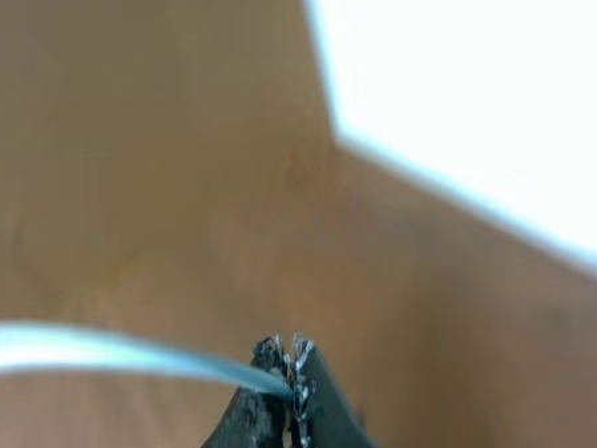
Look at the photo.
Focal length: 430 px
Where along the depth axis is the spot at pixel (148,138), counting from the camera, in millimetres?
678
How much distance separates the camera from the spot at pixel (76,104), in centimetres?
59.3
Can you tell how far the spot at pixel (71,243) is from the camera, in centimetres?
69.2
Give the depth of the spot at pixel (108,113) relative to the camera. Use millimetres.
624
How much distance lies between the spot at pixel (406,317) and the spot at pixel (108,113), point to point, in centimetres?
51.0
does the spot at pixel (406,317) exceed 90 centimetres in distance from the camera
No.
